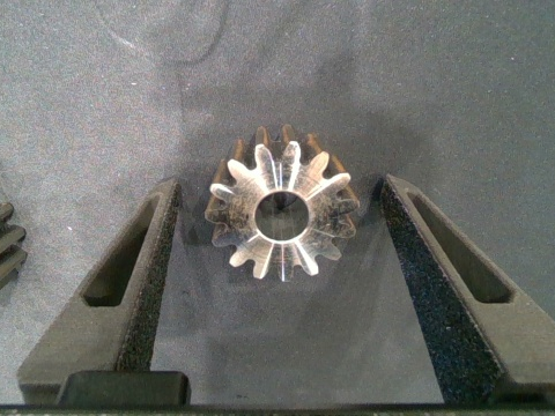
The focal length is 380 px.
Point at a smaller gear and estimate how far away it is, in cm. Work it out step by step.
Position in the image: (281, 215)
Endpoints: (232, 156), (329, 258)
Size in pixels = √((329 − 232)² + (258 − 156)²) = 141 px
Real size ≈ 4.0 cm
Distance = focal length × real size ÷ size in pixels = 380 × 4.0 ÷ 141 = 10.8 cm
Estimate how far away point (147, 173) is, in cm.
12.6
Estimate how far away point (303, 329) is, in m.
0.148
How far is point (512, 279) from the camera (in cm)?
13.4
